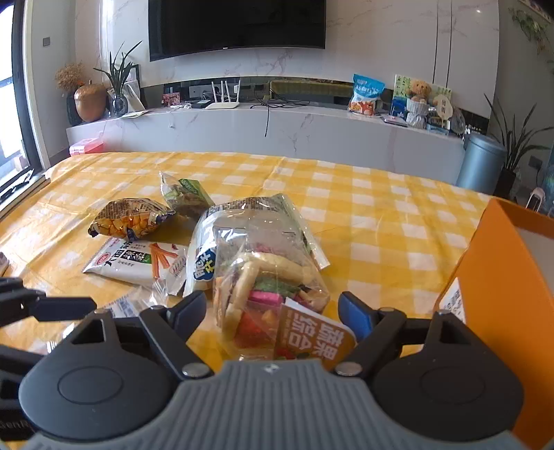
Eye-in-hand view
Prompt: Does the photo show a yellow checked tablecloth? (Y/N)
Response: Y.

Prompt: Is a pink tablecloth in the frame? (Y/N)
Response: N.

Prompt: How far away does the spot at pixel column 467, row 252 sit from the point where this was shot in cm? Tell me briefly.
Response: In camera coordinates, the spot at pixel column 467, row 252 has a depth of 14.7 cm.

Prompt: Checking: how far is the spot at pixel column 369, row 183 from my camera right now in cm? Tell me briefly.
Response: Along the camera's viewing axis, the spot at pixel column 369, row 183 is 37.9 cm out.

